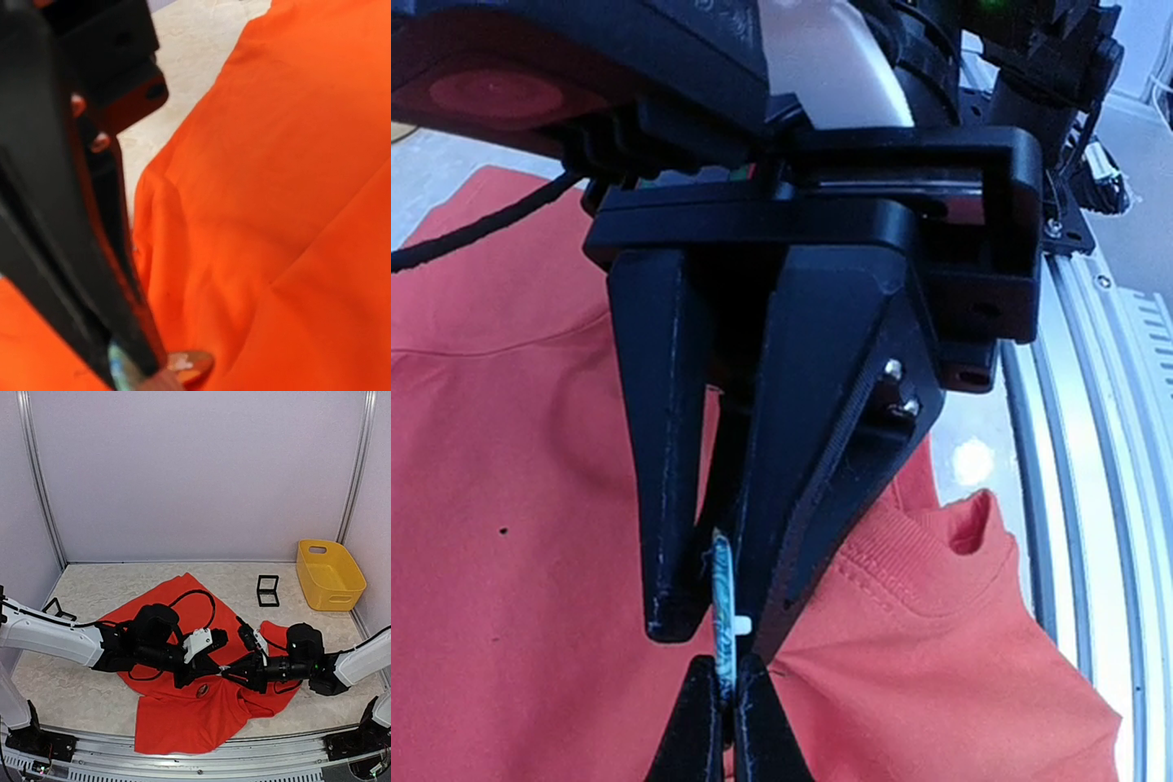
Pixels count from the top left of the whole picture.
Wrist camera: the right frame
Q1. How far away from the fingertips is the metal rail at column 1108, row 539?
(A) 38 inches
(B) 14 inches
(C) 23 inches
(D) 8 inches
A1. (D)

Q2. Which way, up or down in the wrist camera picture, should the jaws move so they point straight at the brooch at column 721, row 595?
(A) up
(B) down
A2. (A)

